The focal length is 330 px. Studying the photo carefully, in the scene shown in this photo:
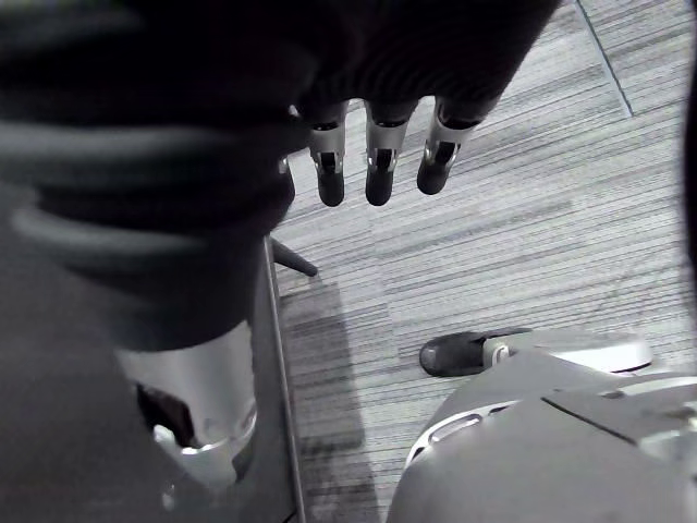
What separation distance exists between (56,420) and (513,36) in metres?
0.245

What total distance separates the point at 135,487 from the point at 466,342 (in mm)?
495

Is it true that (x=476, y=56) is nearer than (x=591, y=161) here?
Yes

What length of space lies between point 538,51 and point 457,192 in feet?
1.041

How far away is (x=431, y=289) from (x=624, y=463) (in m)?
0.564

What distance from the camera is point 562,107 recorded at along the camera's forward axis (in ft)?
2.024

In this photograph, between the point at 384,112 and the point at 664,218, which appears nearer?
the point at 384,112

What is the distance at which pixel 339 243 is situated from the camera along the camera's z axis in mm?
726

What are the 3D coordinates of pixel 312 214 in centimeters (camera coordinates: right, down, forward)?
(-6.3, -14.0, 76.8)

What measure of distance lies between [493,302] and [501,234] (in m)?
0.127

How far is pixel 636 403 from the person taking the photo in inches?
4.62

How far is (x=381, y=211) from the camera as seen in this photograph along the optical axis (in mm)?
706

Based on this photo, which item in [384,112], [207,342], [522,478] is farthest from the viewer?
[384,112]

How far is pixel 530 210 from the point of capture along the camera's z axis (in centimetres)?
60.2

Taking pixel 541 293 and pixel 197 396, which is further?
pixel 541 293

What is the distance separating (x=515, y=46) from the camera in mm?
70

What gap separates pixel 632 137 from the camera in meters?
0.566

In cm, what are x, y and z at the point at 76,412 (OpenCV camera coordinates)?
(-14.5, 7.7, 18.2)

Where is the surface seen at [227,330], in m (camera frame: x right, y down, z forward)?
(-0.021, 0.011, 0.062)

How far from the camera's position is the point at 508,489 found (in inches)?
3.44

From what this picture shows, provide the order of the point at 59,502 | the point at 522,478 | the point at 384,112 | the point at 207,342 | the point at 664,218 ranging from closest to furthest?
the point at 207,342 → the point at 522,478 → the point at 384,112 → the point at 59,502 → the point at 664,218

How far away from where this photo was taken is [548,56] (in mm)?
641

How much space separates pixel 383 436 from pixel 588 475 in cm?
58.1
